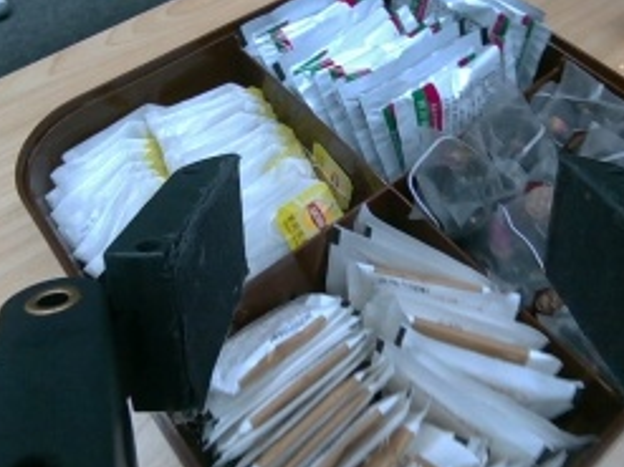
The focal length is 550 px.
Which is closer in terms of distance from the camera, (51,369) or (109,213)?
(51,369)

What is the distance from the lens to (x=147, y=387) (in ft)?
0.272

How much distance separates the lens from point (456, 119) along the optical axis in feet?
0.845

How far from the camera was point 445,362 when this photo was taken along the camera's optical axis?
7.71 inches

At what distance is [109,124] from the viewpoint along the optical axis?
0.281 metres

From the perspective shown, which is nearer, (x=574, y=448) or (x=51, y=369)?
(x=51, y=369)

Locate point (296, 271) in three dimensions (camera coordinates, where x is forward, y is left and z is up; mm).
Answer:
(238, 6, -16)

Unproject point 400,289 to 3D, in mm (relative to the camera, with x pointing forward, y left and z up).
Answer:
(212, -35, -21)

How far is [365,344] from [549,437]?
7.0cm

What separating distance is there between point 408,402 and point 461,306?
0.135 ft

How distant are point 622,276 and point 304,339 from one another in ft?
0.465

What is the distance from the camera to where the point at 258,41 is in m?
0.292

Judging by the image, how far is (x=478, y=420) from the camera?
0.187m

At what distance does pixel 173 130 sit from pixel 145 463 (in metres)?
0.152

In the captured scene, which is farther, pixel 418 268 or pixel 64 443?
pixel 418 268

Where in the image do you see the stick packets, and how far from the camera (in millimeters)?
(392, 248), 222 millimeters

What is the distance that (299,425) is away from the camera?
190 millimetres

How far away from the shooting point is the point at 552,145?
0.784 ft
